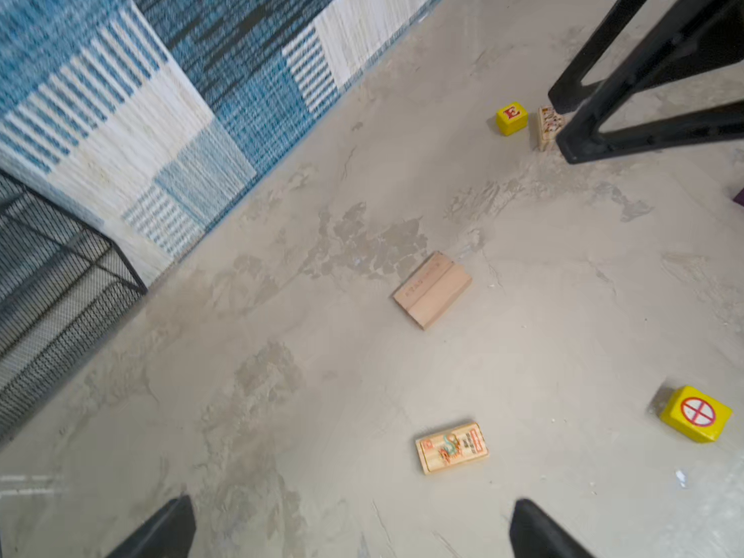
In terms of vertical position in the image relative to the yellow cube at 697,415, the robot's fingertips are further down.
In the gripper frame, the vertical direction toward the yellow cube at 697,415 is down.
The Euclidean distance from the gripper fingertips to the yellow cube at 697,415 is 317 mm.
